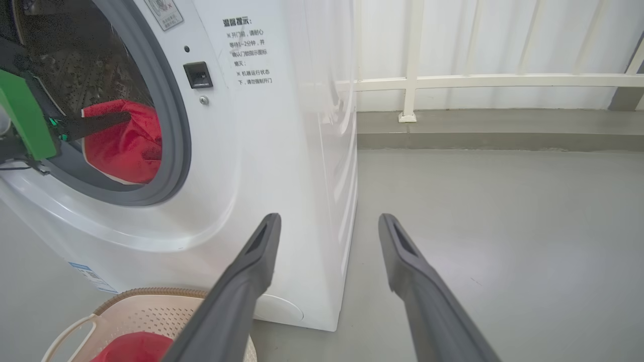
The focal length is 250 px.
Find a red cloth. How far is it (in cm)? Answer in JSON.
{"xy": [126, 146], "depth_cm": 33.3}
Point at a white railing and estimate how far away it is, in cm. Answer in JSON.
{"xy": [453, 80], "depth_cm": 97.1}
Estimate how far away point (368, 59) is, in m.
1.035
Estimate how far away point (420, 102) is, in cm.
112.9
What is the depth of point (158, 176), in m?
0.315
